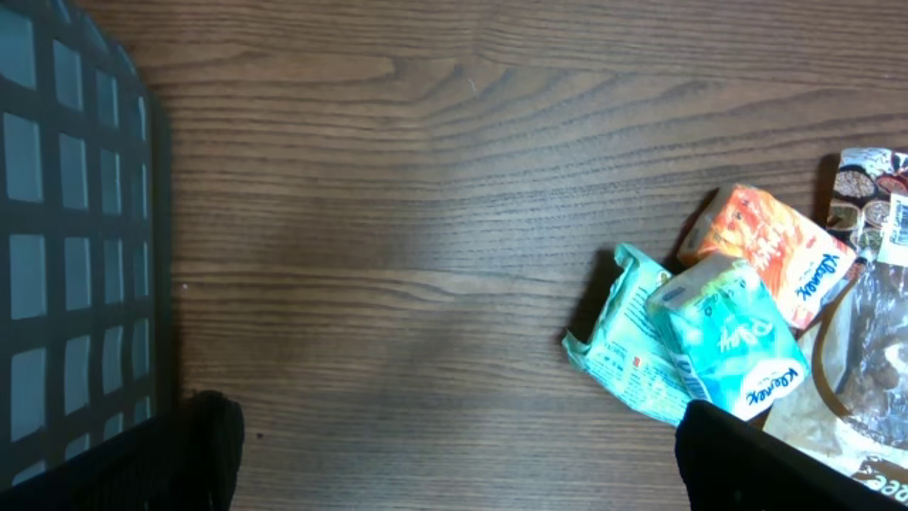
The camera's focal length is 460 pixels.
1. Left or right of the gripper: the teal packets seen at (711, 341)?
right
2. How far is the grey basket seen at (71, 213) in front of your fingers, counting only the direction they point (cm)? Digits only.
8.0
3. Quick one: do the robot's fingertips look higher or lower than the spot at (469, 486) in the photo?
higher
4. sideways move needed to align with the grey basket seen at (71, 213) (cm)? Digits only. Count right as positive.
-13.5
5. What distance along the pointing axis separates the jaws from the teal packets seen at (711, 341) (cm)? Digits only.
11.1
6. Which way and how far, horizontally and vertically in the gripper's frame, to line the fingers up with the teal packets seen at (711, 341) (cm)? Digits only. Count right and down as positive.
(12.4, 6.2)
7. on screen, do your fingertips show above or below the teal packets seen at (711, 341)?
below
